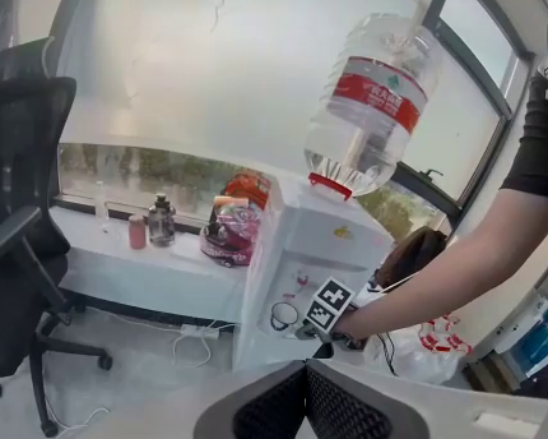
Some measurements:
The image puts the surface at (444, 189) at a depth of 1020 millimeters.
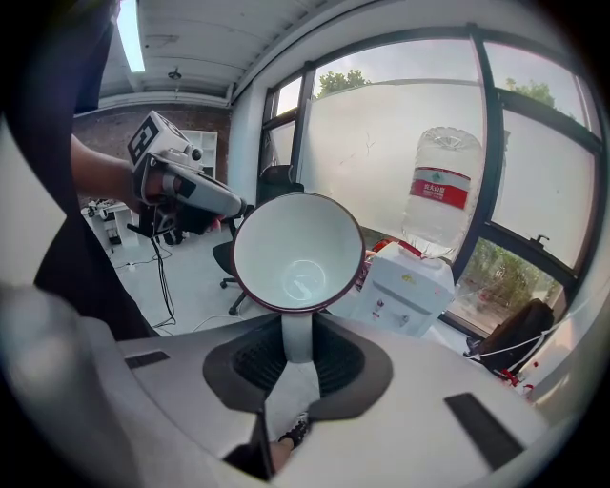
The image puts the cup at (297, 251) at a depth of 107 millimeters.
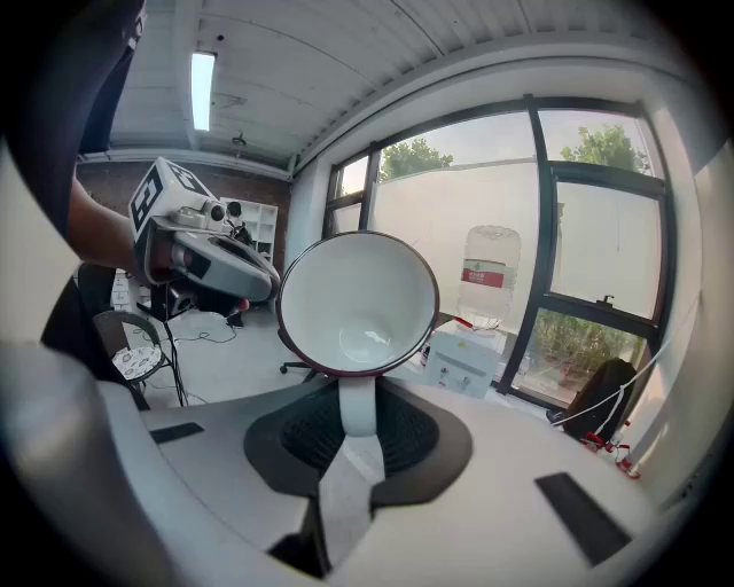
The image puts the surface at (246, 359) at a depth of 1493 millimeters.
